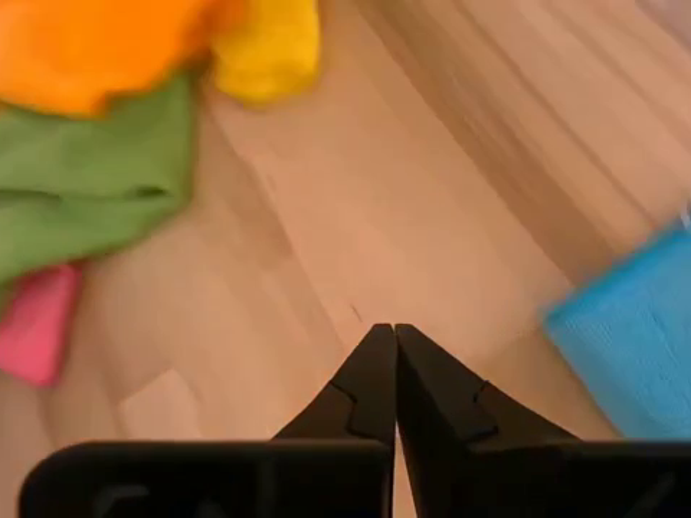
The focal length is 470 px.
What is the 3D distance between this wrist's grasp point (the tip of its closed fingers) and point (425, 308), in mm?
134

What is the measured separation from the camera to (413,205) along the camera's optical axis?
0.256 metres

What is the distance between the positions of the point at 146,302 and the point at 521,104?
0.248 metres

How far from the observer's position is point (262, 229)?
0.276 m

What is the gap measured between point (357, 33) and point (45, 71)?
0.187 meters

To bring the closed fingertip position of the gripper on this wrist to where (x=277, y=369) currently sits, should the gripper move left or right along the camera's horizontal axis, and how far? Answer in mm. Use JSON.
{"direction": "left", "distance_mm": 50}

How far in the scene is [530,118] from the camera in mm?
253

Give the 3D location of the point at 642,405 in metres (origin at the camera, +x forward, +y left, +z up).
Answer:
(0.199, -0.130, -0.064)

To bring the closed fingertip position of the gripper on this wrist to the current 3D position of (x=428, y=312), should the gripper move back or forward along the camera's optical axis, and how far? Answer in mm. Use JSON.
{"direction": "forward", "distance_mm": 130}

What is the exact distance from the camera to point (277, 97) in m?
0.298

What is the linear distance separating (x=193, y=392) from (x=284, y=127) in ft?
0.545

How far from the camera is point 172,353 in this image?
0.887 ft

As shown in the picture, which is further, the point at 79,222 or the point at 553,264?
the point at 79,222

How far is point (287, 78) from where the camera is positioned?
291 mm

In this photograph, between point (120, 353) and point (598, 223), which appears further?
point (120, 353)

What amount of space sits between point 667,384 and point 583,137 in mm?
128

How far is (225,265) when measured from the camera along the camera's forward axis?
27.6 centimetres

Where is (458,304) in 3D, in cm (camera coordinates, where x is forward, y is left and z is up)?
(23.6, -5.8, -2.3)

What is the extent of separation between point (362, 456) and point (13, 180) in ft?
1.040

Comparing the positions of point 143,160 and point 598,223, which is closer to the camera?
point 598,223

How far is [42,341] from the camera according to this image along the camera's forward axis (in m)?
0.283

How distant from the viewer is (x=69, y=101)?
0.269 metres

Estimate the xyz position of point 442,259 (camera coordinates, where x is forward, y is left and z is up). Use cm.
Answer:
(24.4, -5.1, 0.0)

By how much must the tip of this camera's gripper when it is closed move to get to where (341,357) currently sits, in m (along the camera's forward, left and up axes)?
(0.135, 0.015, -0.033)
